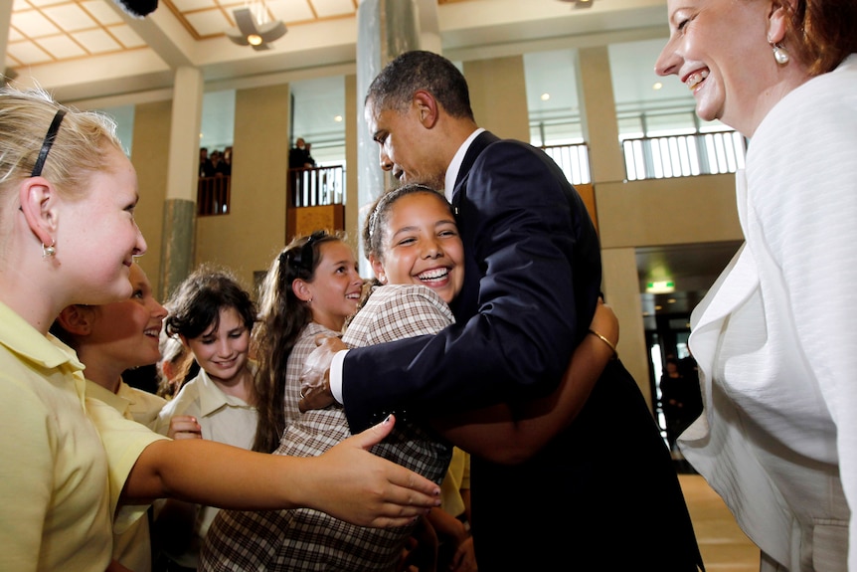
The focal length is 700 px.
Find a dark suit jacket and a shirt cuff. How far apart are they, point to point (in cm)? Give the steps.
Dark suit jacket: at (495, 297), depth ≈ 128.8 cm
Shirt cuff: at (336, 375), depth ≈ 130.4 cm
Difference across the image ≈ 32.9 cm
Depth difference = 130.4 - 128.8 = 1.6 cm
Total distance = √(difference across the image² + depth difference²) = √(32.9² + 1.6²) = 32.9 cm
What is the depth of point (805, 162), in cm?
112.1
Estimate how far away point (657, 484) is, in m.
1.384
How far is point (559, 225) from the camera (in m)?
1.323
